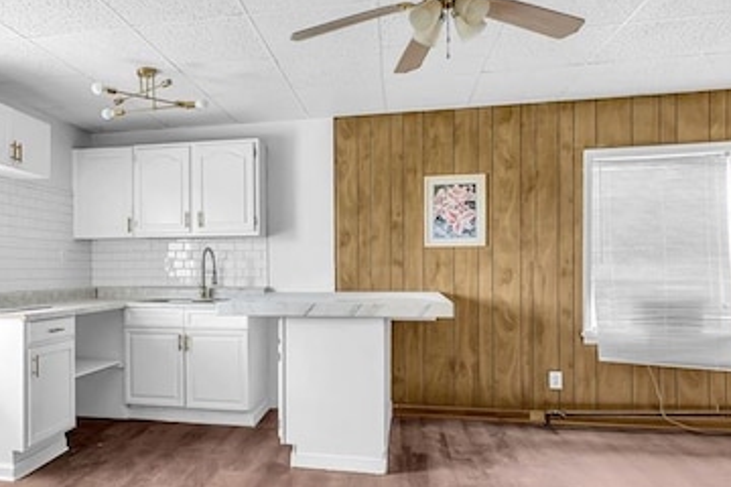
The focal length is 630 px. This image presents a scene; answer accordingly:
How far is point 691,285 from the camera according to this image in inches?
192

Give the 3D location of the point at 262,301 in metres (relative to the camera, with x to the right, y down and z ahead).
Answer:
(-0.60, 0.33, 3.53)

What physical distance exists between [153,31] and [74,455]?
8.49 ft

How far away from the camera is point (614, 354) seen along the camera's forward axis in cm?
485

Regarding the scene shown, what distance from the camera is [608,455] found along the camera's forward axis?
417cm

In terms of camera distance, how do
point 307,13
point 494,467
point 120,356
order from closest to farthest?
point 307,13
point 494,467
point 120,356

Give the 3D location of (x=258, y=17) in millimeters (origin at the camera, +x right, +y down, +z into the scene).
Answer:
(-535, -1105, 3081)

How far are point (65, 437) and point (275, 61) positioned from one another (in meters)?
2.80

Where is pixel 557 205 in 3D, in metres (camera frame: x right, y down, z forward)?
(1.39, -0.27, 5.02)

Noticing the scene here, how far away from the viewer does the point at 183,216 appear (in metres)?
4.84

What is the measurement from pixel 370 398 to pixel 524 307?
190cm

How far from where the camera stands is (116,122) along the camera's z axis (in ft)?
16.5

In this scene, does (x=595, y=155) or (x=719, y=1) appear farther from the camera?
(x=595, y=155)

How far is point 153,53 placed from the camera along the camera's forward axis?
3.48 meters

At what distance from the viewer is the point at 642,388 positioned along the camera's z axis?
16.2 feet

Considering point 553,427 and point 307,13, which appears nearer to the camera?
point 307,13

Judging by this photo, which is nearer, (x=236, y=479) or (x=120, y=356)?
(x=236, y=479)

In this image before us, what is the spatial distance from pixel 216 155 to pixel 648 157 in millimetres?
3164

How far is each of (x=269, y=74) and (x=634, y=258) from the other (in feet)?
9.66

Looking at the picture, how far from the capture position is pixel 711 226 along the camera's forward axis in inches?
193

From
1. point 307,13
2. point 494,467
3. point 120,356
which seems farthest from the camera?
point 120,356

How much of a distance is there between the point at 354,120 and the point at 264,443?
2637 mm

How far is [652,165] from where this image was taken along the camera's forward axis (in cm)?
494
